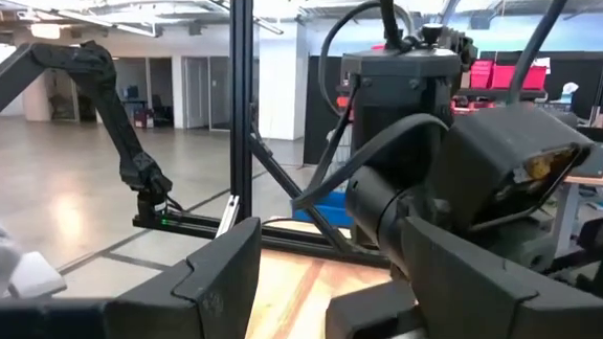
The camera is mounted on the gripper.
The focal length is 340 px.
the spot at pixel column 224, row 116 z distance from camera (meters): 5.48
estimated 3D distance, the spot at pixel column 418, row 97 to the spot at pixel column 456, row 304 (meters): 0.13
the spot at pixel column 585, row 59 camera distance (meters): 3.69
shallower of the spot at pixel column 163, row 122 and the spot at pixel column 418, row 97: spot at pixel column 418, row 97
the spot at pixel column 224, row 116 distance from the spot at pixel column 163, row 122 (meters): 0.95
